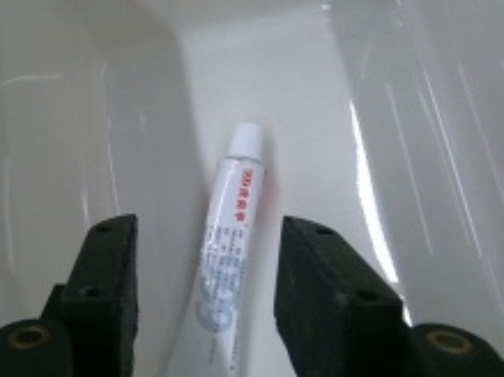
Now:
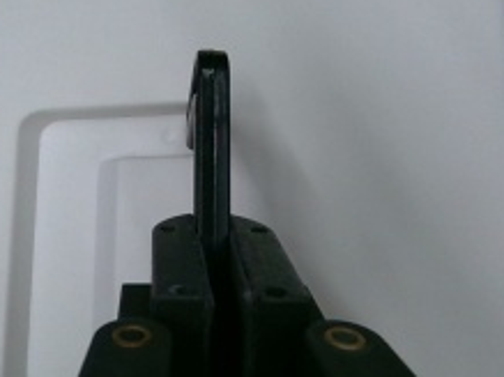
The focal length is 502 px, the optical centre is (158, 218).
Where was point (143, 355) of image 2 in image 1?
on the gripper
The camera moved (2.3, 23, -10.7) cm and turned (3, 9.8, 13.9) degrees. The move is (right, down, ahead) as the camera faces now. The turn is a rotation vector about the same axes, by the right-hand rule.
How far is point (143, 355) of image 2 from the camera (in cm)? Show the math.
Match in image 1: it moves with the camera, so can't triangulate
Depth ≈ 7.1 cm
